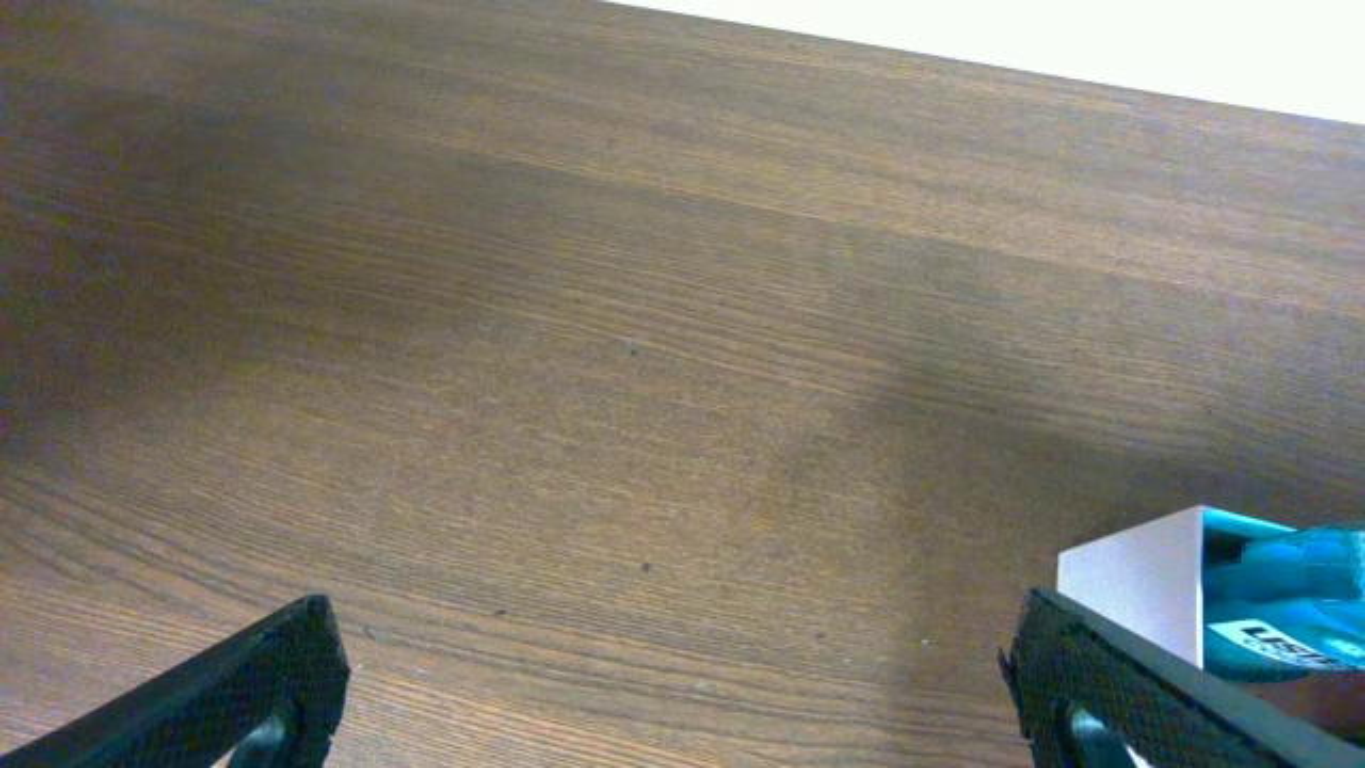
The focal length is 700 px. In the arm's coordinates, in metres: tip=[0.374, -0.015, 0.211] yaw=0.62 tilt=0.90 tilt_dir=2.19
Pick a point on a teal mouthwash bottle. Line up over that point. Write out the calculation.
Teal mouthwash bottle: pixel (1287, 594)
Going straight down, the gripper lands at: (680, 685)
Error right in the picture ≈ 0.184 m
Error up in the picture ≈ 0.024 m
Picture right, in the arm's axes = (cos(yaw), sin(yaw)) = (cos(0.62), sin(0.62)) = (0.814, 0.581)
Picture up, in the arm's axes = (-sin(yaw), cos(yaw)) = (-0.581, 0.814)
Move = error right × picture right + error up × picture up = 0.184 × (0.814, 0.581) + 0.024 × (-0.581, 0.814) = (0.136, 0.126) m
New position = tip + move = (0.374, -0.015) + (0.136, 0.126) = (0.510, 0.111) m
Length of the move = √(0.136² + 0.126²) = 0.185 m
Lined up to begin with (within 0.02 m)? 0.185 ≥ 0.02, so no
